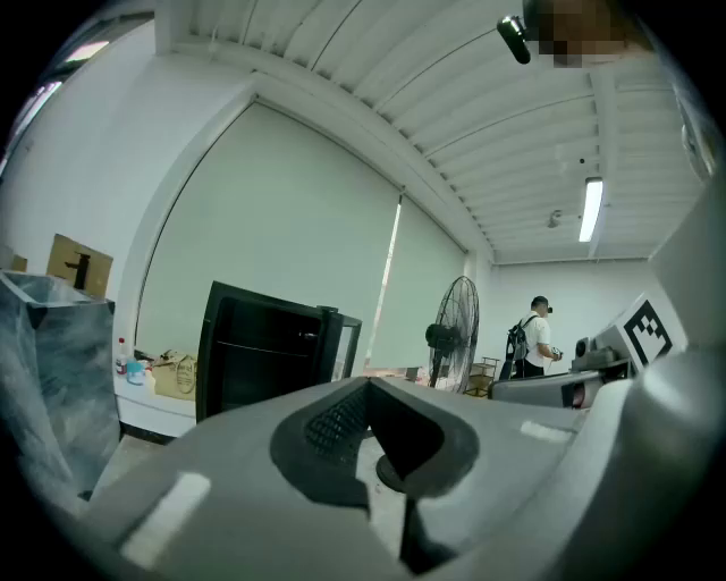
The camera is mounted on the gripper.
Find the distance between the surface at 302,333 and the camera.
(A) 290 millimeters (B) 1126 millimeters (C) 571 millimeters
C
Is it the surface at 231,300 or the surface at 303,355 that's farther from the camera?
(A) the surface at 303,355 (B) the surface at 231,300
A
distance camera the surface at 447,344
(A) 3589 millimeters (B) 960 millimeters (C) 1856 millimeters (D) 496 millimeters
B
How far into the scene is the surface at 455,335, counting from the camera?
(A) 667 millimeters (B) 961 millimeters
B
Give an estimate of the distance between the surface at 447,344 and the surface at 302,333.
(A) 842 millimeters (B) 1463 millimeters
A
